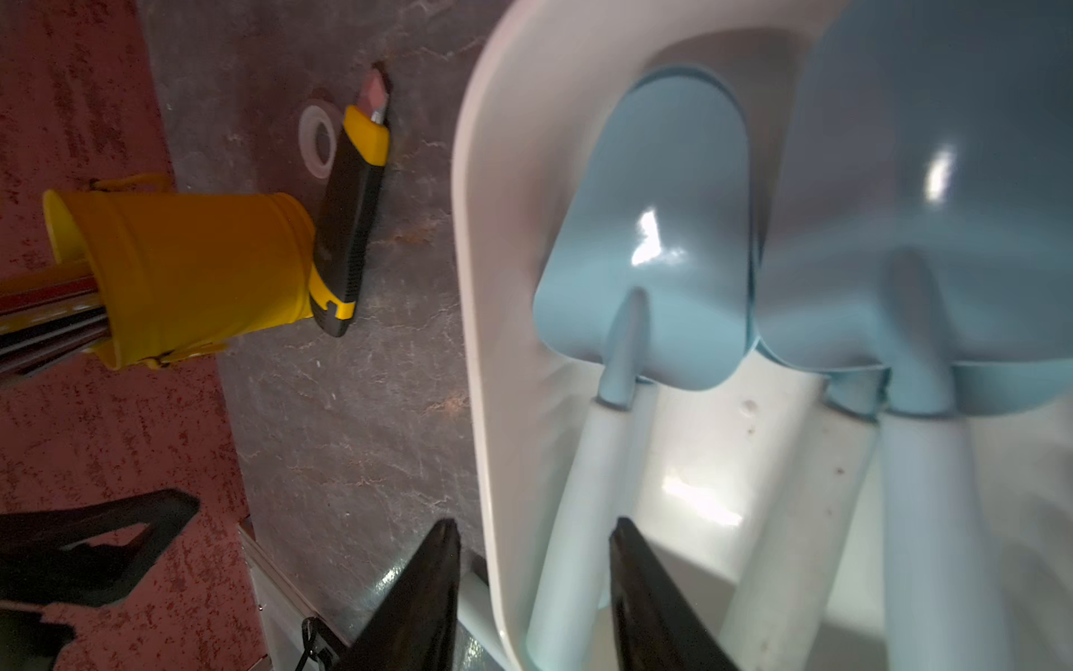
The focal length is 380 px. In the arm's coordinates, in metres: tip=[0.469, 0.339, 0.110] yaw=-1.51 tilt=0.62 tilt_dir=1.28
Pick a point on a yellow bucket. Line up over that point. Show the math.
Yellow bucket: at (190, 268)
Spot straight below the gripper: (623, 430)
Offset right in the picture: about -0.247 m
Offset up in the picture: about 0.046 m
Picture right, in the arm's axes = (cos(yaw), sin(yaw)) = (cos(-1.51), sin(-1.51)) = (0.061, -0.998)
Picture up, in the arm's axes = (-sin(yaw), cos(yaw)) = (0.998, 0.061)
Move = offset right * picture right + offset up * picture up = -0.247 * (0.061, -0.998) + 0.046 * (0.998, 0.061) = (0.031, 0.249) m
New position = tip + move = (0.469, 0.339) + (0.031, 0.249) = (0.500, 0.588) m
Distance to move = sqrt(0.031^2 + 0.249^2) = 0.251 m
Lined up before the move (within 0.02 m)? 0.251 >= 0.02, so no
